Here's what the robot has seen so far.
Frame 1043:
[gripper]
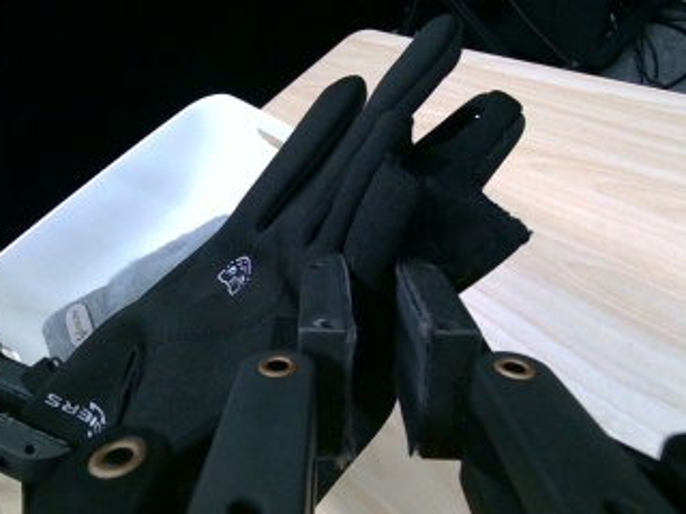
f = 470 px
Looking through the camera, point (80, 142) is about 735 mm away.
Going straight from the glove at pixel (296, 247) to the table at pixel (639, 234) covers 281 mm.
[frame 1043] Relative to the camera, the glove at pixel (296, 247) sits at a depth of 131 mm.
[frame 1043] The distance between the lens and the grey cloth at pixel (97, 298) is 344 mm.
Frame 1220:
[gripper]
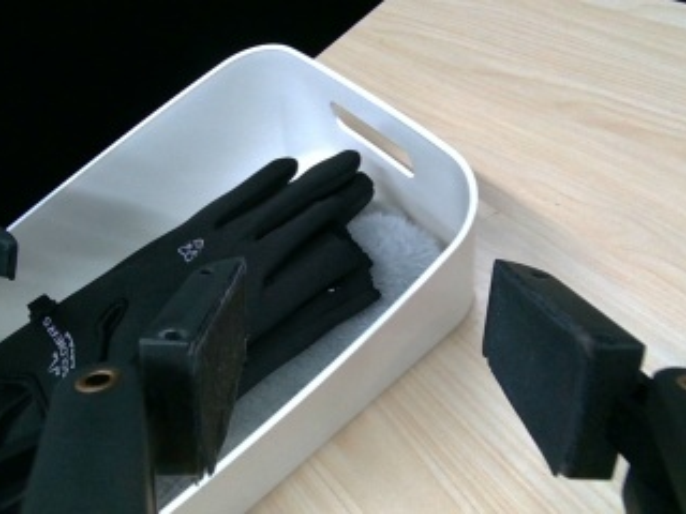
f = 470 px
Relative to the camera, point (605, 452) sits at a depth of 76 mm.
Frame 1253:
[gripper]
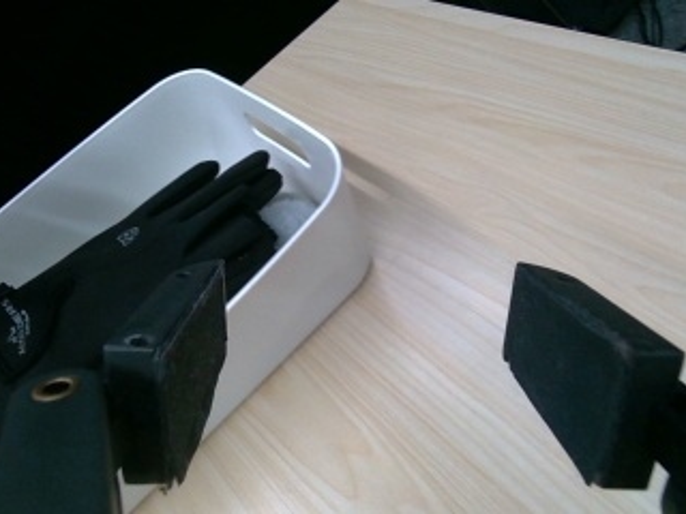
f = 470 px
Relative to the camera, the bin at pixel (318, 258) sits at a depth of 246 mm.
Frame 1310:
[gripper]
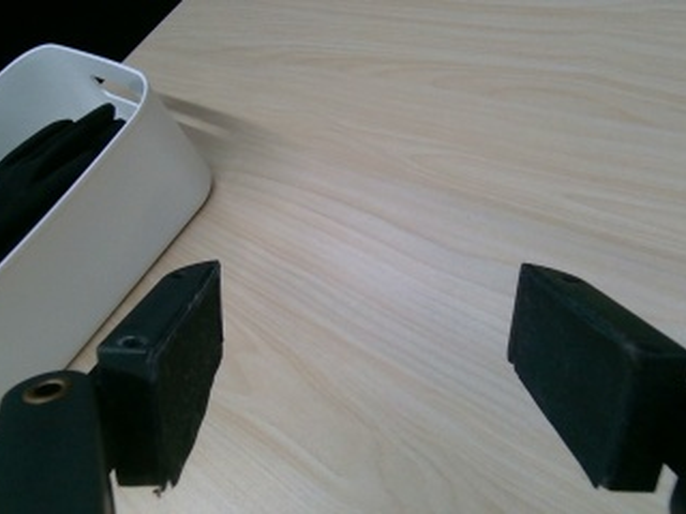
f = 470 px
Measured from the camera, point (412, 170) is 311 mm away.
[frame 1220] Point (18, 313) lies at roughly 287 mm from the camera.
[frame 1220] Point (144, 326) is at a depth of 205 mm.
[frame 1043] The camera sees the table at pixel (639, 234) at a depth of 317 mm.
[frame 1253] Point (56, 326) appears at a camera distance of 236 mm.
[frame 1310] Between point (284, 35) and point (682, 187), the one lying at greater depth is point (284, 35).
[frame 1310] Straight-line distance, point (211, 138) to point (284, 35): 132 mm.
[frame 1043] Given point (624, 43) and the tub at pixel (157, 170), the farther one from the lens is point (624, 43).
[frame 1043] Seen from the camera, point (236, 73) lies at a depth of 924 mm.
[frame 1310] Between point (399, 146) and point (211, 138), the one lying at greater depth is point (211, 138).
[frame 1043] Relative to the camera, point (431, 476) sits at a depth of 269 mm.
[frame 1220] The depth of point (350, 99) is 248 mm.
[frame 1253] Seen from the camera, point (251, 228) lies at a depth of 260 mm.
